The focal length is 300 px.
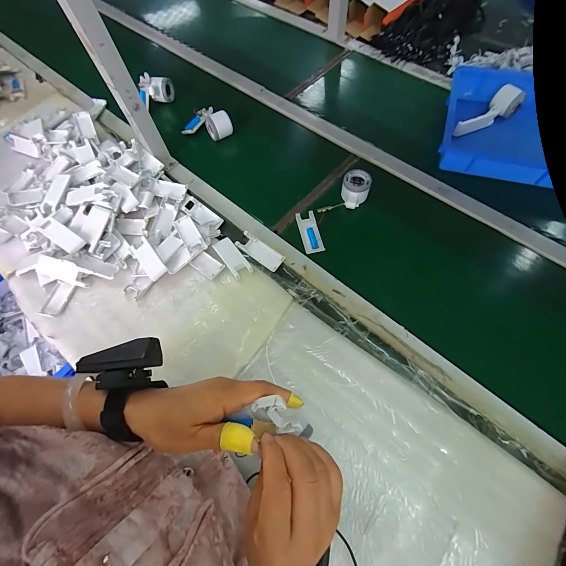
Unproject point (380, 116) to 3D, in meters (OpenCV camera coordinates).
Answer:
(0.263, -0.448, 0.802)

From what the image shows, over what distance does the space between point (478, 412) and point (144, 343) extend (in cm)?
49.8

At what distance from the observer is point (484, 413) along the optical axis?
47.0cm

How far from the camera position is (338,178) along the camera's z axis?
697 millimetres

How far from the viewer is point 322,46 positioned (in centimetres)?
94.9

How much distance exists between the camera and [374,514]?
16.55 inches

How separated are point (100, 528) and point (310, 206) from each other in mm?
598

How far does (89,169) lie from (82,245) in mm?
203

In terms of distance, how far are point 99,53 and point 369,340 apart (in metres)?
0.694

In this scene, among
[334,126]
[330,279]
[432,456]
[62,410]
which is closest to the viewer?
[62,410]

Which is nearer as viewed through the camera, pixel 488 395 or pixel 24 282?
pixel 488 395

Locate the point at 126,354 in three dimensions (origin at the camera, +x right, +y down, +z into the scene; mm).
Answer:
(-147, 67, 279)

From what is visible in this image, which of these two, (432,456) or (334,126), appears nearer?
(432,456)

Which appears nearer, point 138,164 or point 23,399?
point 23,399

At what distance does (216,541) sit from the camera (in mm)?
264

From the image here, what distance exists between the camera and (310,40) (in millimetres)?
971

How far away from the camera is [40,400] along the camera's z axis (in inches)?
11.33

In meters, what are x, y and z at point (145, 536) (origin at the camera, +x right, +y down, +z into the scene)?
(-0.103, 0.191, 0.225)

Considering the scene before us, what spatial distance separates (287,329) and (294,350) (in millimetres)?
41

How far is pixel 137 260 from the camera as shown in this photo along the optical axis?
610 millimetres

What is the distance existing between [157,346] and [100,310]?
1.196 feet

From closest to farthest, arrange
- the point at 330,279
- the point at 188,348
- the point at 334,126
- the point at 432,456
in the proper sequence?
the point at 432,456, the point at 188,348, the point at 330,279, the point at 334,126

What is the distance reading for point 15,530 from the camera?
182 mm
